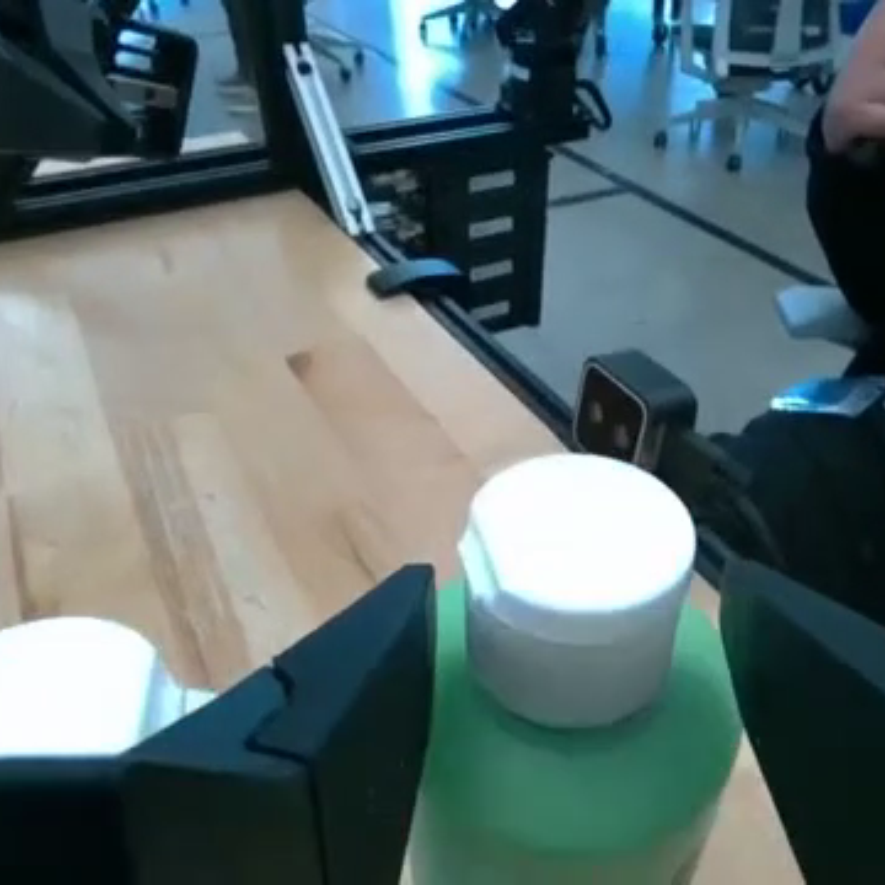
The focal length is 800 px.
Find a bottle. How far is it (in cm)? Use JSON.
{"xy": [583, 733], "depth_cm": 10.0}
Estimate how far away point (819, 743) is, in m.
0.079
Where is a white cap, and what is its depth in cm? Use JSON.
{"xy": [578, 542], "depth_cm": 9.7}
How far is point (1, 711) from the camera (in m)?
0.074
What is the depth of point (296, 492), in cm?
34.5
